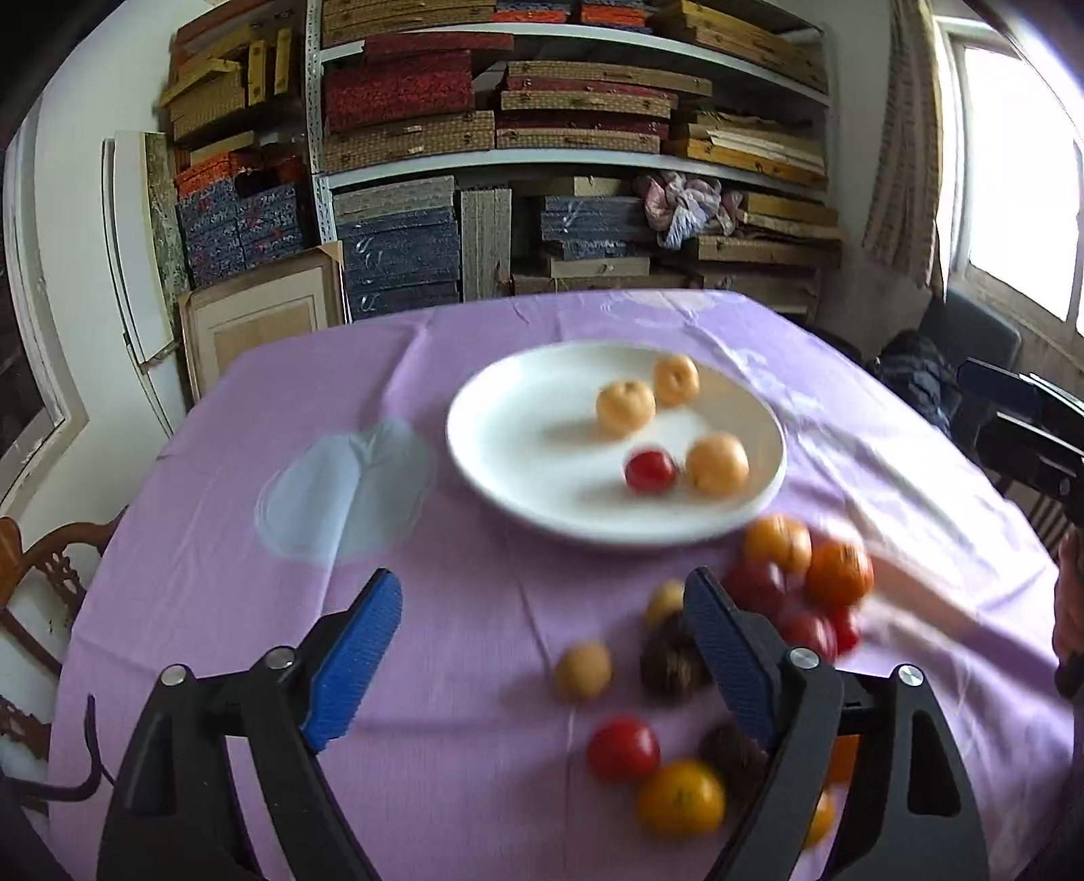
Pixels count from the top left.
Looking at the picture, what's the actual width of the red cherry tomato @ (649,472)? about 4 cm
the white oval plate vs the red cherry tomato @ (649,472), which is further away the white oval plate
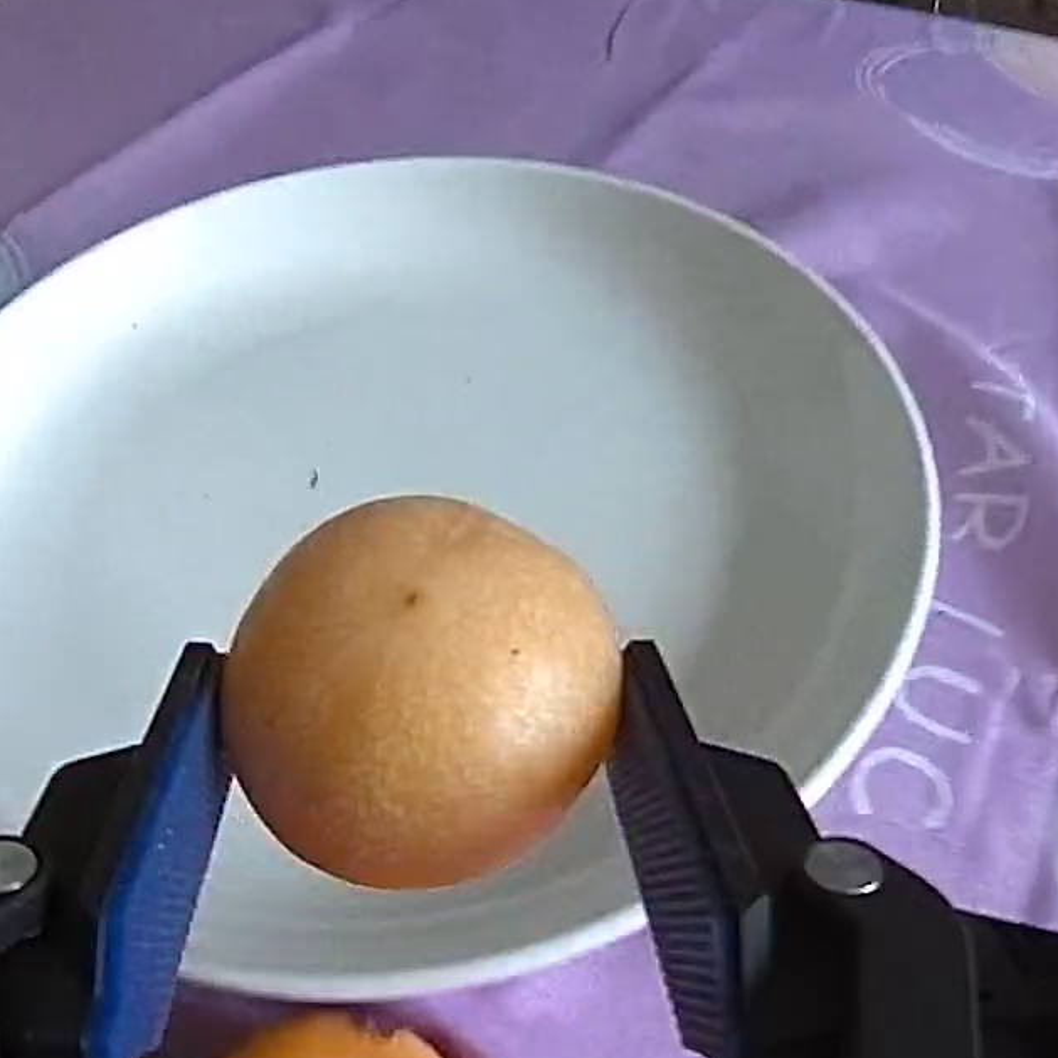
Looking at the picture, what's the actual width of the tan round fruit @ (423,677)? about 4 cm
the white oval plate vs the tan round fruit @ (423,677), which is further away the white oval plate
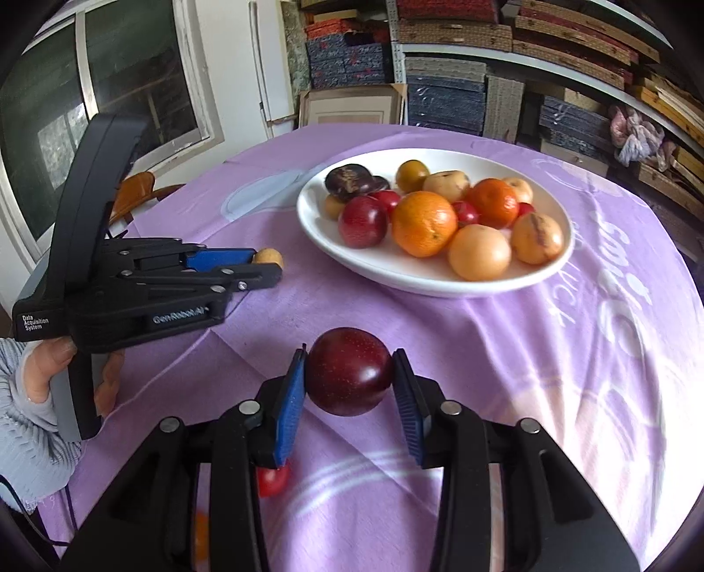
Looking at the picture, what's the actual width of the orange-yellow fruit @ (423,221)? about 4 cm
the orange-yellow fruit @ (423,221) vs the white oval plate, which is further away the orange-yellow fruit
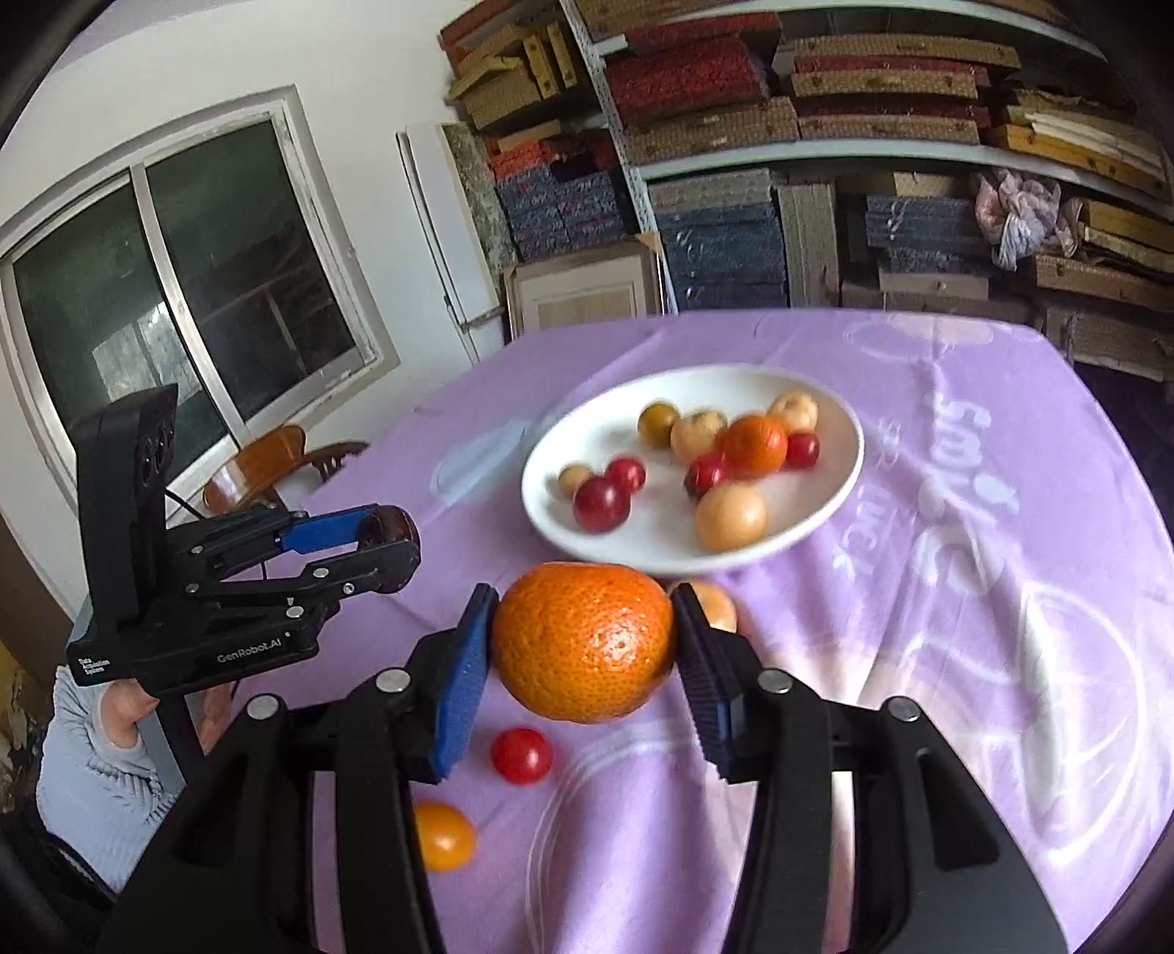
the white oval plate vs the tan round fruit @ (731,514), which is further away the white oval plate
